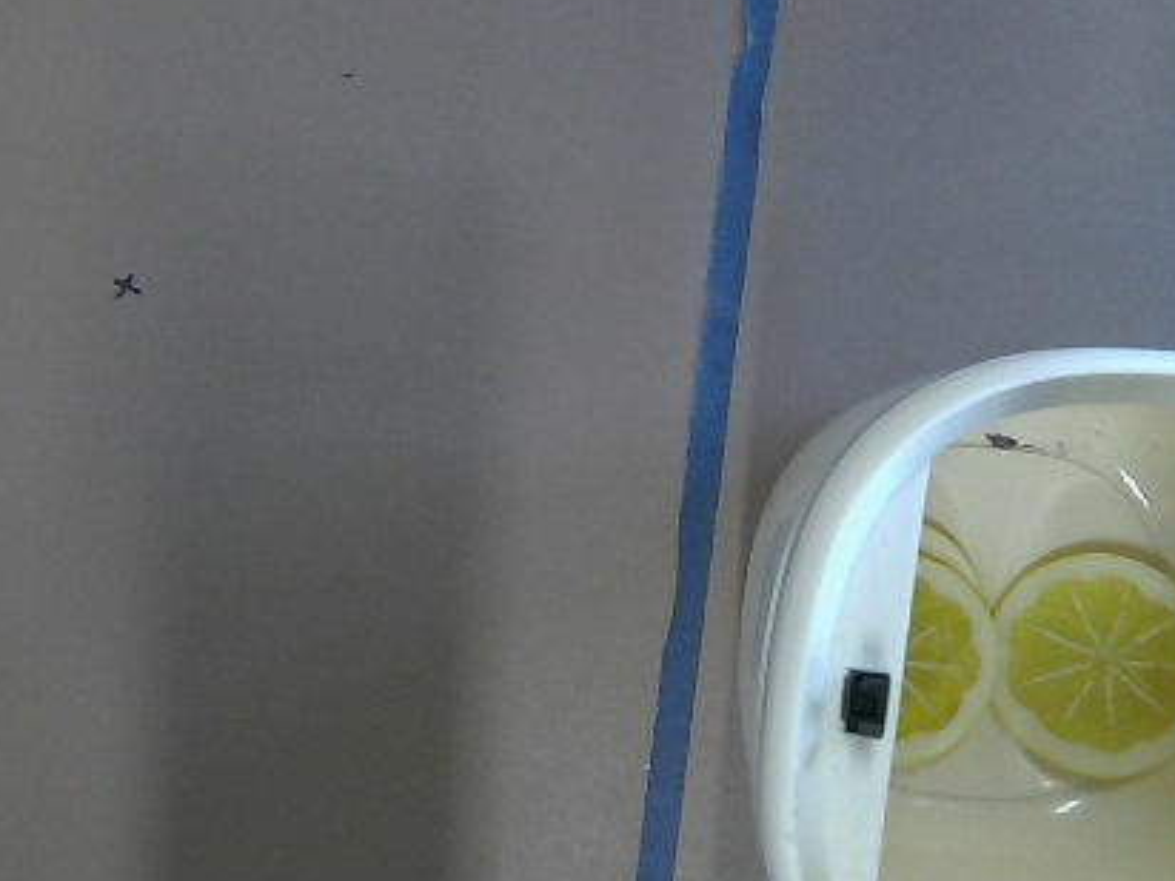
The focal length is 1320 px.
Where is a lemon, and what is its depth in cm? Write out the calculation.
Pixel: (1105, 685)
Edge pixels: (1105, 554), (1105, 779)
Size in pixels = 779 - 554 = 225 px
Real size ≈ 6.1 cm
Depth = focal length · real size / size in pixels = 1320 · 6.1 / 225 = 35.8 cm
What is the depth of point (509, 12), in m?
0.360
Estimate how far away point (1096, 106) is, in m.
0.353
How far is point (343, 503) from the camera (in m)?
0.370
